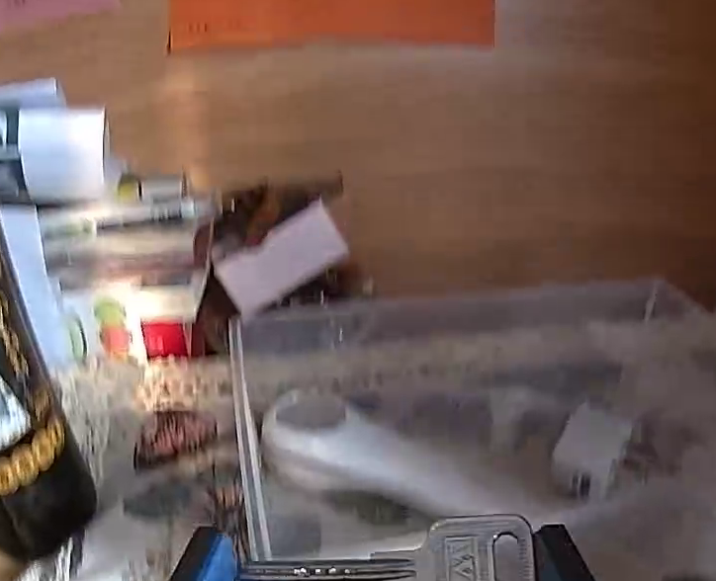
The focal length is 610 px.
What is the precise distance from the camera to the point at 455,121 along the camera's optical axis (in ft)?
1.304

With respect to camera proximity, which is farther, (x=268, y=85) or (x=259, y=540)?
(x=268, y=85)

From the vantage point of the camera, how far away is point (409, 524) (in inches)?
10.36

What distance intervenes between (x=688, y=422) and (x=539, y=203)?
0.192m

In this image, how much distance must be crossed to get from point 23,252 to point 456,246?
294 millimetres

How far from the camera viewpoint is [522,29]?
0.375 metres

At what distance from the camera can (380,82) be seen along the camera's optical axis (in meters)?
0.378

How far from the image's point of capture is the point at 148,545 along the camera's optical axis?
9.69 inches

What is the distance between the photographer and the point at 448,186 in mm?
417

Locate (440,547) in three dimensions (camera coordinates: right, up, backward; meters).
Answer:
(0.017, -0.052, -0.115)

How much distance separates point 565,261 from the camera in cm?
46.0

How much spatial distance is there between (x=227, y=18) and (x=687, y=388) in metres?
0.377

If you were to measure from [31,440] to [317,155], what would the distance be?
0.812ft

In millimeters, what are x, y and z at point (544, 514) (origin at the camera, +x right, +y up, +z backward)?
(83, -98, -248)

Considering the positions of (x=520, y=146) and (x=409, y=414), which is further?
(x=520, y=146)

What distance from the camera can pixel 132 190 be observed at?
32.6 cm

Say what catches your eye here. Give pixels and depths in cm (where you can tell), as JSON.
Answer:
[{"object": "clear plastic bin", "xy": [482, 379]}, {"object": "silver key", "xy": [441, 572], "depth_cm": 11.1}]

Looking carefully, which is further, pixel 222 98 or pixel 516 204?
pixel 516 204
